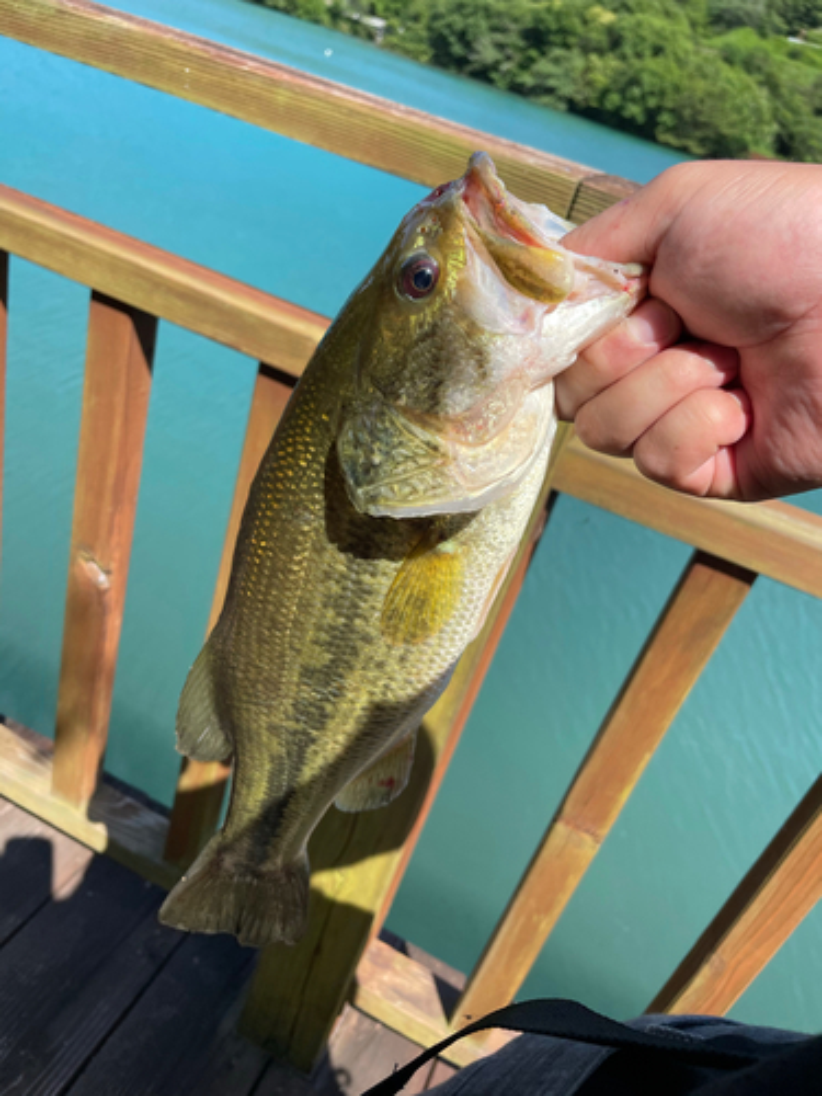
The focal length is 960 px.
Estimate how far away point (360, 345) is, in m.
0.600
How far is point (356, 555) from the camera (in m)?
0.627
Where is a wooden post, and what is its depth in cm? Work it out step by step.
Location: (369, 858)
Edges: (272, 1051), (566, 428)
Size in the image = √((566 - 272)² + (1051 - 428)²) = 689 px
Physical size ≈ 68.0 cm
Depth = focal length · physical size / size in the image = 960 · 68.0 / 689 = 94.7 cm
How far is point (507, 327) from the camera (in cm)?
56.3
